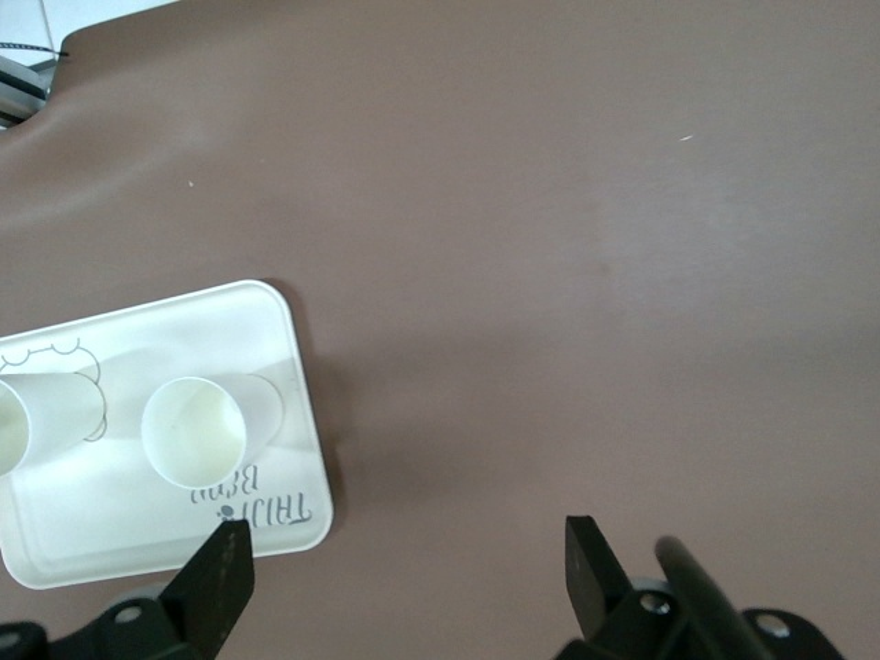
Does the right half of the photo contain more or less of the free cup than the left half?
Less.
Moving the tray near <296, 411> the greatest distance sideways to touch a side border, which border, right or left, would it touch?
Right.
